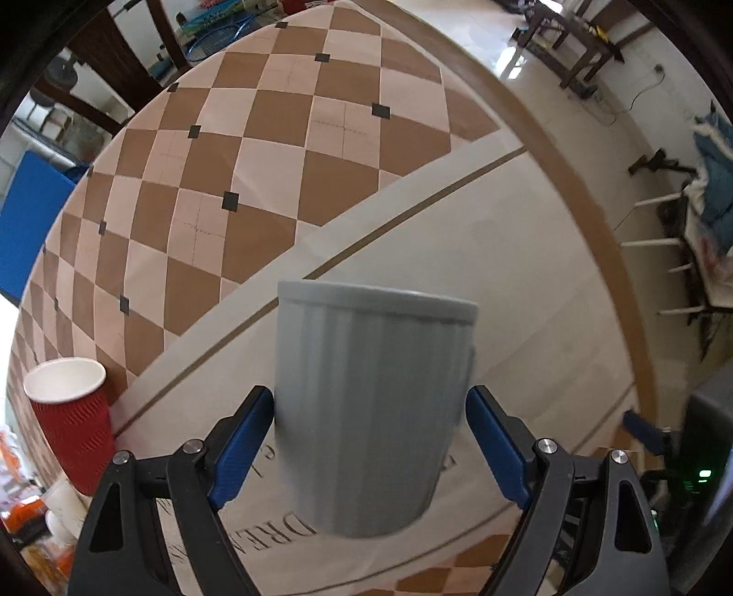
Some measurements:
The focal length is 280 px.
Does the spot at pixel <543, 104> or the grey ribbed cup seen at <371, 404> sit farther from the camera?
My answer is the spot at pixel <543, 104>.
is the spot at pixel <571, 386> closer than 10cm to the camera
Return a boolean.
False
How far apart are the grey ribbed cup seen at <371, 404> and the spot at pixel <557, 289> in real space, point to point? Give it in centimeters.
It's about 15.9cm.
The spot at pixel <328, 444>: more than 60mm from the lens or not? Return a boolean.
True
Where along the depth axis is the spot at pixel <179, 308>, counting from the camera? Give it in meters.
About 0.159m.
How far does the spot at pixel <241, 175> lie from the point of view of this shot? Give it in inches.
Roughly 6.3in from the viewpoint.
